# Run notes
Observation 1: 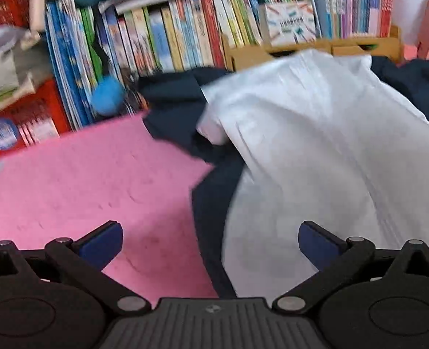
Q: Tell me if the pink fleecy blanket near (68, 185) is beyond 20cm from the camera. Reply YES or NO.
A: YES
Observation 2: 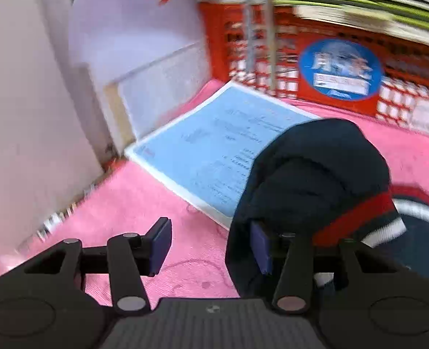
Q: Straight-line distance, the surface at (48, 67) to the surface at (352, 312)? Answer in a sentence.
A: My estimate is 26.3cm.
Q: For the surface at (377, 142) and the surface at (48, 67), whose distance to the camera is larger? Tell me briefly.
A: Looks like the surface at (377, 142).
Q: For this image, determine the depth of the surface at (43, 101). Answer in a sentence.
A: I'd say 20.3cm.
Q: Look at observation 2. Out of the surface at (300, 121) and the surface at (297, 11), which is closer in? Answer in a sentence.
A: The surface at (297, 11) is nearer.
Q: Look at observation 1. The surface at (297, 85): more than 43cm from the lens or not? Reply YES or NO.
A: NO
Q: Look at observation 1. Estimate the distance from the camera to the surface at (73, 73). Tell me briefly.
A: Around 48.0cm.
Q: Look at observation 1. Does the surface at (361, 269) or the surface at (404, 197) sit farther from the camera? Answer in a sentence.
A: The more distant is the surface at (404, 197).
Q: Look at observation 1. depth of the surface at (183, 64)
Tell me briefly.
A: Estimated at 55.9cm.
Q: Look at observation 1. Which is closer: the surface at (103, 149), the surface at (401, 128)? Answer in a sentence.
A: It's the surface at (401, 128).
